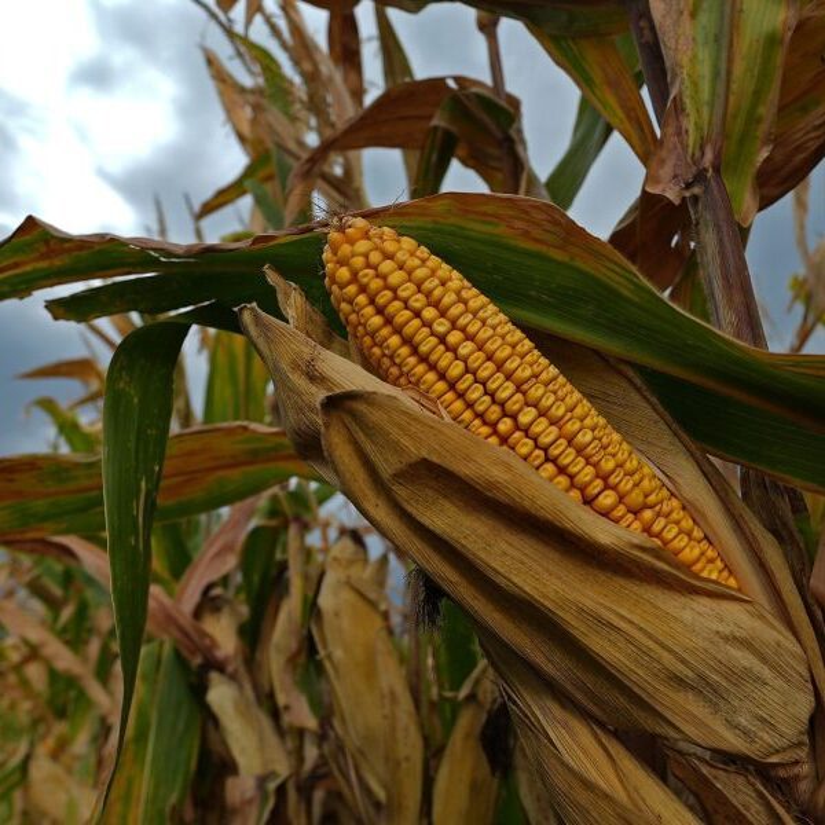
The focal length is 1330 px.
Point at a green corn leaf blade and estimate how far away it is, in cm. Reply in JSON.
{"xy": [135, 479], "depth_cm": 53.9}
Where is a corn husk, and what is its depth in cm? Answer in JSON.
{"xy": [550, 568], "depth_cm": 39.9}
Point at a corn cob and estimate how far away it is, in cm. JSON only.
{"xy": [497, 382], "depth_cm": 42.4}
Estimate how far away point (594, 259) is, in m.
0.453
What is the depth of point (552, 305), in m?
0.476
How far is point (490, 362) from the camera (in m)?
0.424
